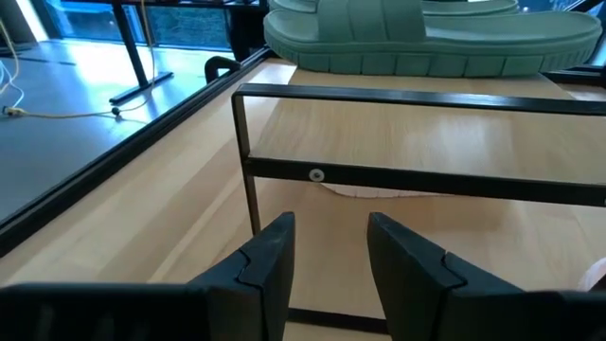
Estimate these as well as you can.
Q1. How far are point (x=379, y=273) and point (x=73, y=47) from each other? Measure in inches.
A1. 183.5

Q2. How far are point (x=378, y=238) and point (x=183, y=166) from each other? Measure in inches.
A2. 14.0

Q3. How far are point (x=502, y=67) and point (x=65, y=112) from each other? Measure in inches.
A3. 115.5

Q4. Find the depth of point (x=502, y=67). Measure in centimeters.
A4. 22.6

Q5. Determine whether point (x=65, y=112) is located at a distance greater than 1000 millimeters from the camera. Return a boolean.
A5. True

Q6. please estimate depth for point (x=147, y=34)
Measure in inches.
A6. 118.9

